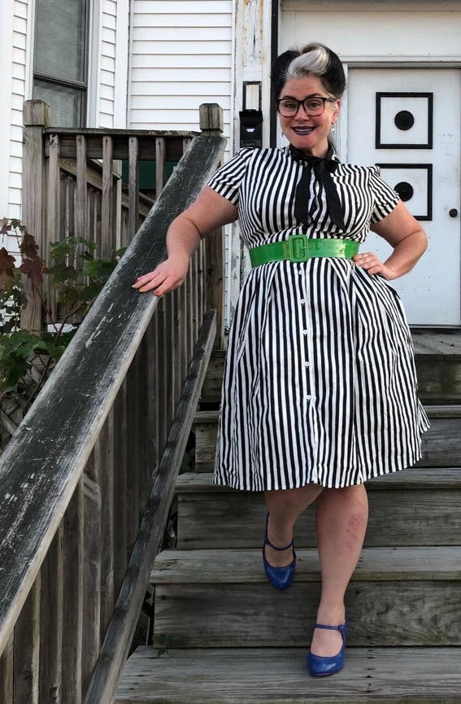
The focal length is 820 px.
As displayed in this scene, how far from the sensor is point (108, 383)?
1.65m

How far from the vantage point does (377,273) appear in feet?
6.92

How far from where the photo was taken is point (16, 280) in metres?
3.84

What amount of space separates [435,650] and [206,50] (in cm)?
441

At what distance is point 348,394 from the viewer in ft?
6.43

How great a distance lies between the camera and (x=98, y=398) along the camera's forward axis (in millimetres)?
1603

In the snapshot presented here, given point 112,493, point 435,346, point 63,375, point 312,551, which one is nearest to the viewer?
point 63,375

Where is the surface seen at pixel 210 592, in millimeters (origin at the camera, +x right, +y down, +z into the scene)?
(-55, 654, 2242)

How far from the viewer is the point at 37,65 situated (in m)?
5.36

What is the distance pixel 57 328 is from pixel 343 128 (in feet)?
8.36

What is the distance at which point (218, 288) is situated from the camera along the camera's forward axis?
3.78 m

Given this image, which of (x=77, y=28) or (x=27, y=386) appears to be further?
(x=77, y=28)

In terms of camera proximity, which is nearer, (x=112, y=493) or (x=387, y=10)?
(x=112, y=493)

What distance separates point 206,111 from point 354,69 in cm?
262

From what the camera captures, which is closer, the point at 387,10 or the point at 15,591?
the point at 15,591

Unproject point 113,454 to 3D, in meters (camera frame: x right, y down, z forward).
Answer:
(-0.29, 0.25, 2.04)

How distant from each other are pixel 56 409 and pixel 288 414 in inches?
24.0

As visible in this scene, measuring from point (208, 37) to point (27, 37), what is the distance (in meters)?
1.17

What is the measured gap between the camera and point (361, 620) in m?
2.17

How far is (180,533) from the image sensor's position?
261 cm

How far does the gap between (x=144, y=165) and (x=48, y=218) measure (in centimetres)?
186

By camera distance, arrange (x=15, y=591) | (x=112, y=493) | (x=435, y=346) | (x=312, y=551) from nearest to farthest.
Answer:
(x=15, y=591) < (x=112, y=493) < (x=312, y=551) < (x=435, y=346)

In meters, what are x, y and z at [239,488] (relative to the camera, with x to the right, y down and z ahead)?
(0.02, 0.34, 2.06)
